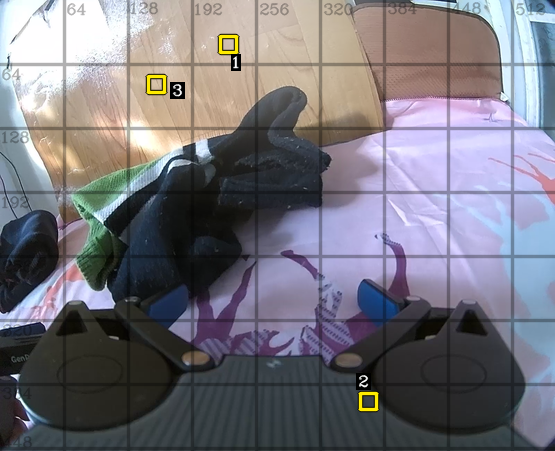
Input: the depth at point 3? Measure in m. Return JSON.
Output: {"answer_m": 0.422}
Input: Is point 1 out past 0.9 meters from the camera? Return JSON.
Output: {"answer": false}
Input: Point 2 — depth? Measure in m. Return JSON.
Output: {"answer_m": 0.041}
